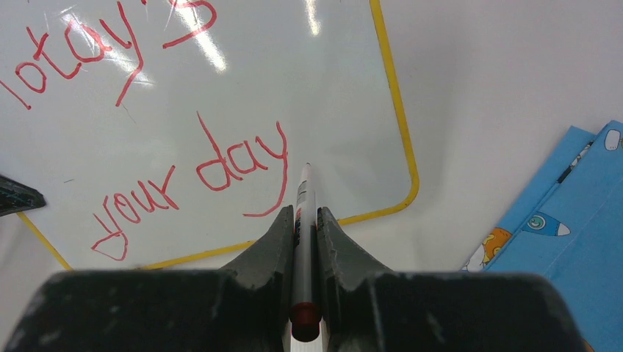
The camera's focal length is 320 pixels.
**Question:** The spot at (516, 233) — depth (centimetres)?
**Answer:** 24.5 cm

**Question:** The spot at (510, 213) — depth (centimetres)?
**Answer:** 25.5 cm

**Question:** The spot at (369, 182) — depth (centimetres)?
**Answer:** 26.1 cm

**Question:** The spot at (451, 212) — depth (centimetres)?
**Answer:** 27.3 cm

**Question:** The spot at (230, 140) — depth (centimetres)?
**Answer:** 25.4 cm

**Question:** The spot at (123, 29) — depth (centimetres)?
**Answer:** 22.2 cm

